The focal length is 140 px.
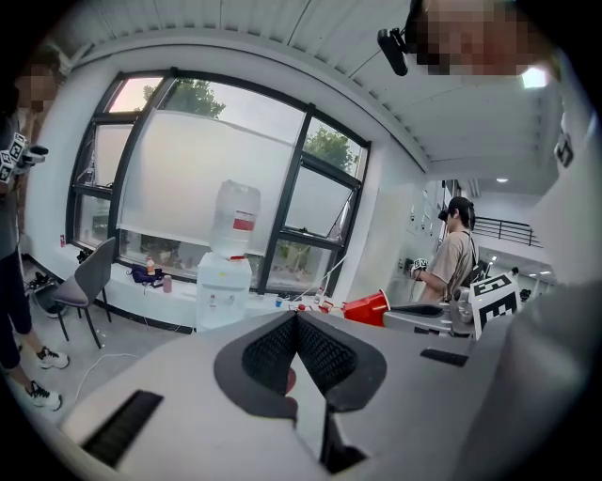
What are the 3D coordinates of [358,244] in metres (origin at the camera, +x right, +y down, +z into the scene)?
(0.682, 0.036, 1.600)

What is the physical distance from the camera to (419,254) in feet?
4.351

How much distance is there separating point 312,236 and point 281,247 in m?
0.373

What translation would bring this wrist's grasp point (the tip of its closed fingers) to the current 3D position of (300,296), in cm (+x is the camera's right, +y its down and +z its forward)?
(-1.2, 58.8, 148.7)

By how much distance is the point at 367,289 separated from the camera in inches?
53.42

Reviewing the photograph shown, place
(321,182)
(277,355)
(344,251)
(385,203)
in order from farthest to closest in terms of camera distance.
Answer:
(344,251), (321,182), (385,203), (277,355)

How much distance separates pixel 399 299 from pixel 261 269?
1508 mm

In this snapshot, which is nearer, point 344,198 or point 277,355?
point 277,355

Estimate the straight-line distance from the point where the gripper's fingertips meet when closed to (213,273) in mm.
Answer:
752

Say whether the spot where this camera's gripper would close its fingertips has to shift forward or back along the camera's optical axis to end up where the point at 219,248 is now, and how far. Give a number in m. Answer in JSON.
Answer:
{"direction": "forward", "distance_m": 0.621}

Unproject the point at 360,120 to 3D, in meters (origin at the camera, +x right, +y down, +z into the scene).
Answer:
(0.756, -1.534, 1.394)

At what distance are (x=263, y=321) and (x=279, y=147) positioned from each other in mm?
1619

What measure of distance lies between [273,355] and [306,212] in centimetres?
156.6

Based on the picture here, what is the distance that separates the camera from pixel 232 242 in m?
0.745

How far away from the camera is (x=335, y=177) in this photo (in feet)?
5.119

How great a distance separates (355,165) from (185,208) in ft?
6.878

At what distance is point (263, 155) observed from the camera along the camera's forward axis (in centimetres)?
127.5

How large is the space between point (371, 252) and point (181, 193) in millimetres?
1980

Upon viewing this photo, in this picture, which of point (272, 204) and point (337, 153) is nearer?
point (272, 204)

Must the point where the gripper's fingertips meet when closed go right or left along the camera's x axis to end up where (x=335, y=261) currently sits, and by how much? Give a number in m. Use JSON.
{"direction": "right", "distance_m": 0.450}

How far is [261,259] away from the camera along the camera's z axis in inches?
57.62

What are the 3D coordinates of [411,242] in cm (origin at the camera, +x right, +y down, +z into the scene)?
(110.8, 1.2, 121.5)

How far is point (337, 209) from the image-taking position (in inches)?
69.02

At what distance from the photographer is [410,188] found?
113.3 centimetres

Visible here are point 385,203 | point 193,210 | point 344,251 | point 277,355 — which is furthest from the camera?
point 344,251

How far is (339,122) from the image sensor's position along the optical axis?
4.953 feet
